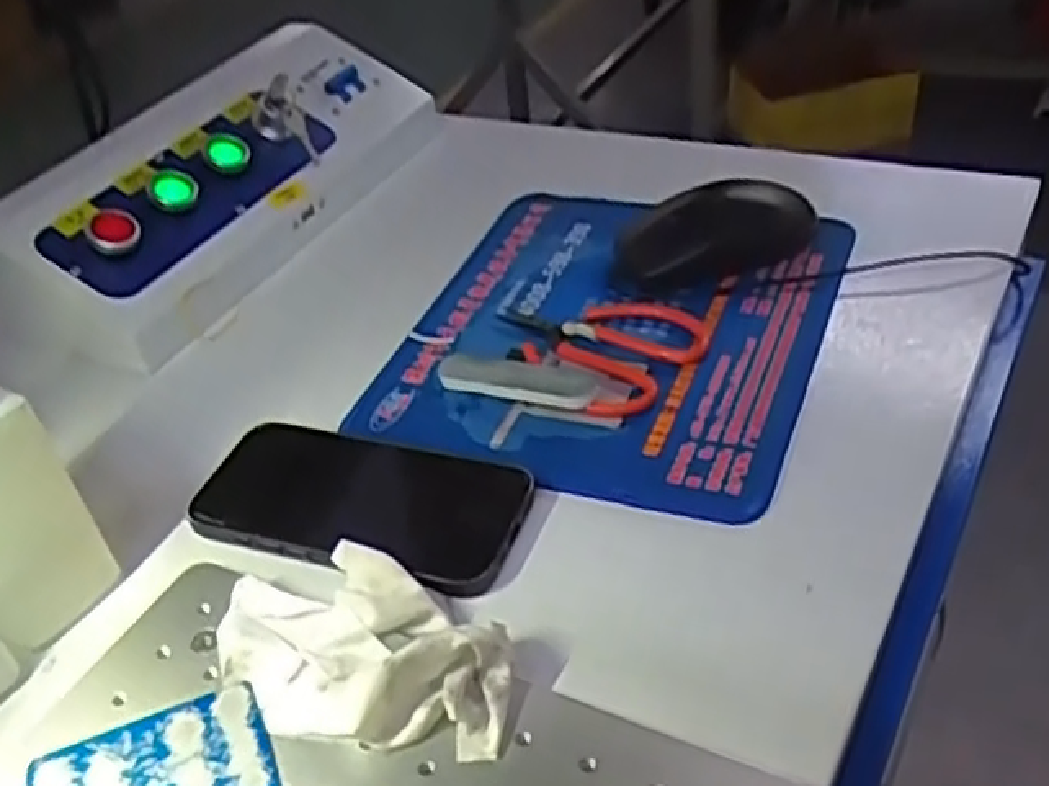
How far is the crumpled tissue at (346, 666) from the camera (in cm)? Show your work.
Endpoints: (217, 651), (511, 651)
True span ≈ 11.1 cm
Span in pixels = 511 − 217 = 294 px
Focal length ≈ 1030 px
Distance = focal length × true span ÷ span in pixels = 1030 × 11.1 ÷ 294 = 38.9 cm
